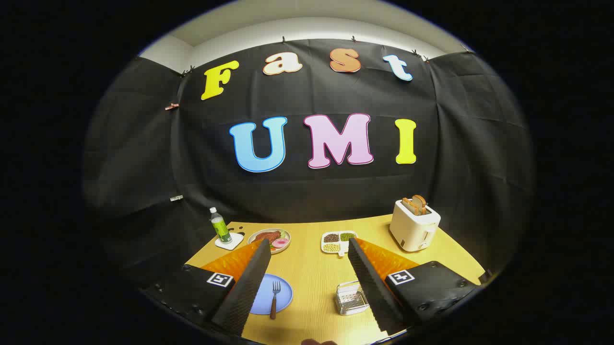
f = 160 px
(1) Estimate the camera's range to the yellow wooden worktop near [312, 273]. Give it in cm. Format: JSON
Solution: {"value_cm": 33.0}
(2) Who's closer to the camera, point [368, 281] or point [376, 146]? Format: JSON
Solution: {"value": "point [368, 281]"}
(3) Distance of point [389, 197] from the lens, in cm? Format: JSON
Solution: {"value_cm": 64.0}
